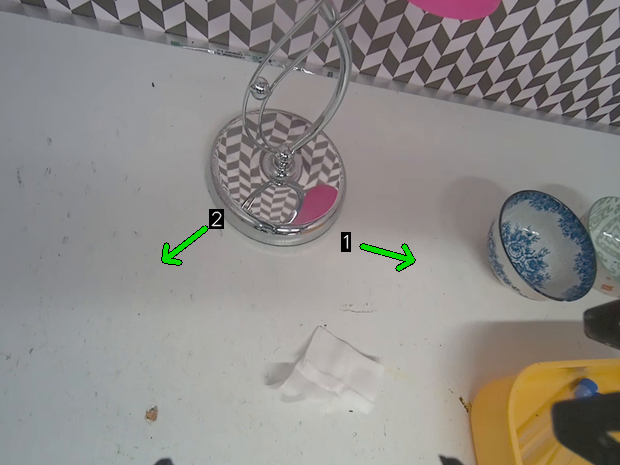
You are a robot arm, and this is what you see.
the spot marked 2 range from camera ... 12.2 inches
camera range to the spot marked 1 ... 15.4 inches
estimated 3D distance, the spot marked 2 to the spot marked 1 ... 10.5 inches
